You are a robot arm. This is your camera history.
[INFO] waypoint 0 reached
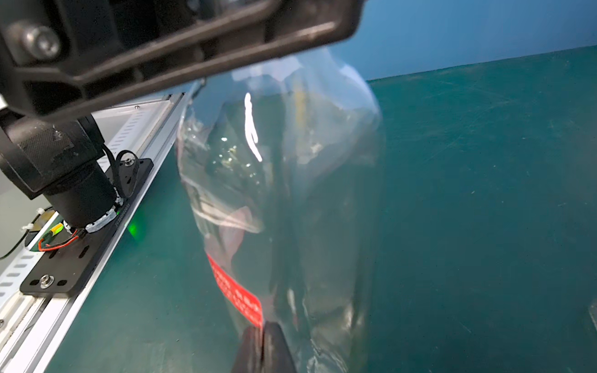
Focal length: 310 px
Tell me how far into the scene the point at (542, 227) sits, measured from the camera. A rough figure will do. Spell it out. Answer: twenty-nine centimetres
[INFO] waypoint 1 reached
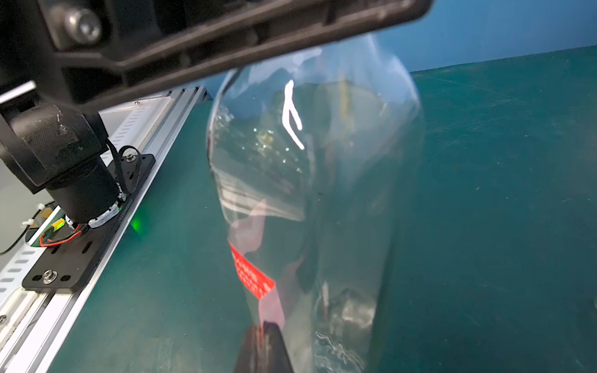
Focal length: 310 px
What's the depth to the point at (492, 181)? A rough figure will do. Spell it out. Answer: thirty-three centimetres
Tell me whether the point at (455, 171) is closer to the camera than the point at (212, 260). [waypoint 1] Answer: no
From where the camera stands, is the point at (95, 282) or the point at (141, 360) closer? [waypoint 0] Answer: the point at (141, 360)
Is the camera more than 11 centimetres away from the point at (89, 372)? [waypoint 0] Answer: yes
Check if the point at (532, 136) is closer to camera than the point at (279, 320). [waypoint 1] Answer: no
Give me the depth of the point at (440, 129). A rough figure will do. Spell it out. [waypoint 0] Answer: forty centimetres
